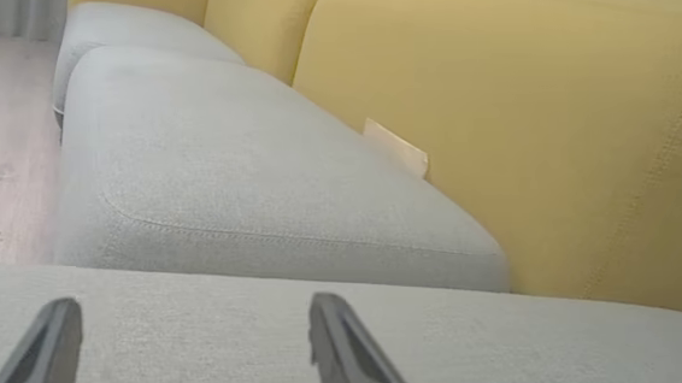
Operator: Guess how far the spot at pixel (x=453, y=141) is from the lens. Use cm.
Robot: ~104.9 cm
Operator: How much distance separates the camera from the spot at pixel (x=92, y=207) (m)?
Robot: ~0.637 m
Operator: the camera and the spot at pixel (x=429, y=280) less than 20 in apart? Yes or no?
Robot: No
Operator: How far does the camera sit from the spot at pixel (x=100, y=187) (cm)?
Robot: ~65.9 cm
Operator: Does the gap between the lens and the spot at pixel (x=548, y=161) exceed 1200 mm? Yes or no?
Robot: No
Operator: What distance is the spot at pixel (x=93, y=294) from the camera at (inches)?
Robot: ~14.6 in
